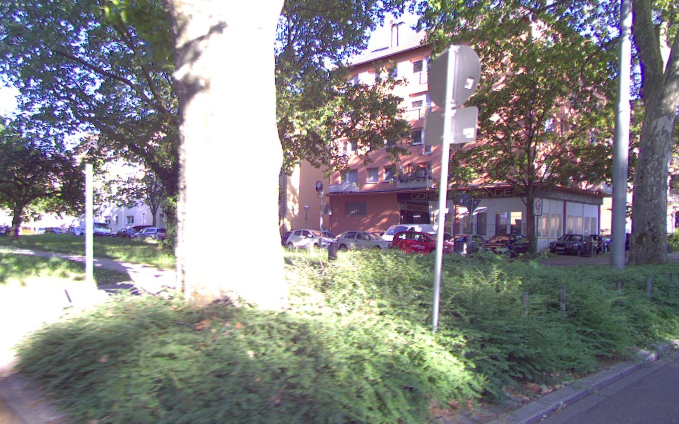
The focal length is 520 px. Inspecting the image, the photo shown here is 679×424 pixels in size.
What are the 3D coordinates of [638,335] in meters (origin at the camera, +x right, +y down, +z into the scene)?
(4.18, 1.69, 7.97)

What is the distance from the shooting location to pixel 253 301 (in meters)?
4.76

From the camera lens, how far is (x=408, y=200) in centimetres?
4614

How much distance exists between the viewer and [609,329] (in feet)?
23.7

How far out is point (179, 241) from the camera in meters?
5.16

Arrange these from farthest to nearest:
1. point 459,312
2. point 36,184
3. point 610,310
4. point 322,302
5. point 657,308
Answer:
point 36,184 > point 657,308 > point 610,310 > point 459,312 > point 322,302

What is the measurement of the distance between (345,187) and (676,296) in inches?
1502

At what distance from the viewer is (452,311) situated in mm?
5997

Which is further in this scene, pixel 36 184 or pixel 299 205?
pixel 299 205

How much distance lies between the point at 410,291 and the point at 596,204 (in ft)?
148

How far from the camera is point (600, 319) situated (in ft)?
24.4

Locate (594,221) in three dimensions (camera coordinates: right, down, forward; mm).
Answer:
(20687, 875, 46174)

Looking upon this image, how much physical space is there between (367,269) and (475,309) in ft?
6.04

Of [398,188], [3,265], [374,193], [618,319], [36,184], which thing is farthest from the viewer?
[374,193]

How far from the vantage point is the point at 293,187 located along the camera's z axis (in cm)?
5464

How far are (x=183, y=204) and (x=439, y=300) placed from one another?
2727mm

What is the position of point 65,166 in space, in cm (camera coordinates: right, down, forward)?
(-1902, -308, 3418)

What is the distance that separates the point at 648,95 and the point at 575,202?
89.0ft

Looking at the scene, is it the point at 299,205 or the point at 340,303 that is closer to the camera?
the point at 340,303

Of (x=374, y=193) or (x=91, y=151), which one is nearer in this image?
(x=91, y=151)

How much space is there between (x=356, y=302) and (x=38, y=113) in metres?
25.5

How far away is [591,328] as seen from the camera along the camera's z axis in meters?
7.01

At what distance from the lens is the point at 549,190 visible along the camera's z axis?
32523mm
